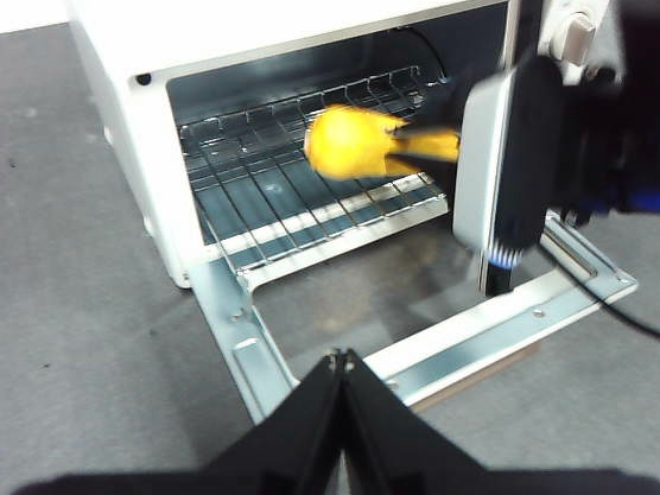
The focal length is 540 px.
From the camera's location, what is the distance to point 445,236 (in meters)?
0.476

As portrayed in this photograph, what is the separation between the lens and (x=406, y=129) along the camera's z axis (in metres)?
0.300

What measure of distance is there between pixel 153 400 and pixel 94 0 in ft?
0.826

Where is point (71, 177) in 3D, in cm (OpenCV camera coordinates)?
(-24.2, -6.6, 51.6)

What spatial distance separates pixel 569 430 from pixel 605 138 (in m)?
0.218

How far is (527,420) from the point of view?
36.1cm

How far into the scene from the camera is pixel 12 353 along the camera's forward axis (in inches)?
15.31

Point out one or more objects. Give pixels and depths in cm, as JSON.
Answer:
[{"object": "oven", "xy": [143, 151], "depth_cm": 30.1}]

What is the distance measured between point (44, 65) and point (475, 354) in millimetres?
591

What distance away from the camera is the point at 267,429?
9.0cm

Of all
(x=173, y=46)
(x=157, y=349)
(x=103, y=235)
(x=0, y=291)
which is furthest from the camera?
(x=103, y=235)

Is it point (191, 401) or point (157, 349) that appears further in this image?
point (157, 349)

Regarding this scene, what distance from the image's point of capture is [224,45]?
0.286 meters

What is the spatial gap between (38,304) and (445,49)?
407mm

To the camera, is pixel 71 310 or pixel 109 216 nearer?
pixel 71 310

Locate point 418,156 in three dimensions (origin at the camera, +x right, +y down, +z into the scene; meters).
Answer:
(0.048, -0.049, 0.290)

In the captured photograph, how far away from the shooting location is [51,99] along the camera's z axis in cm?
59.8

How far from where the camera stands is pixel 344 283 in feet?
1.443
